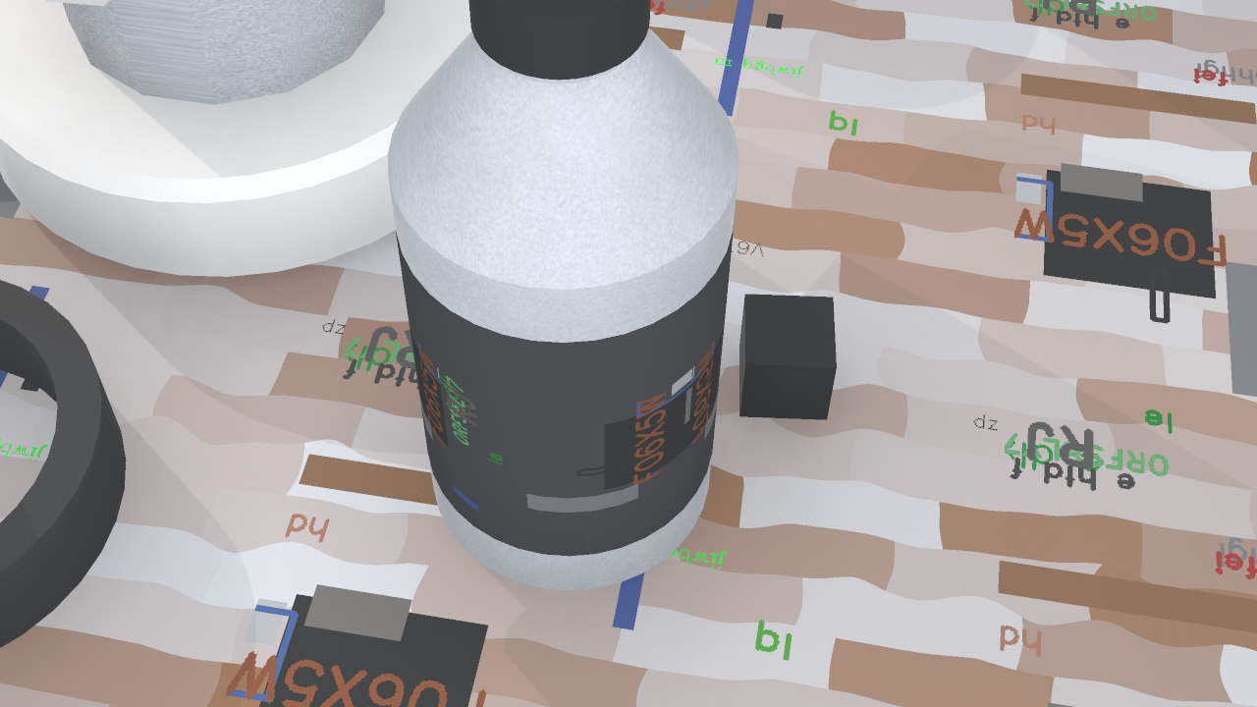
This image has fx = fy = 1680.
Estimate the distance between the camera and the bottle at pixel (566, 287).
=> 288 mm
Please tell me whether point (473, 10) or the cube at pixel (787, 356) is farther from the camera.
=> The cube at pixel (787, 356)
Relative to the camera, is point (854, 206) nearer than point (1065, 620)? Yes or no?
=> No
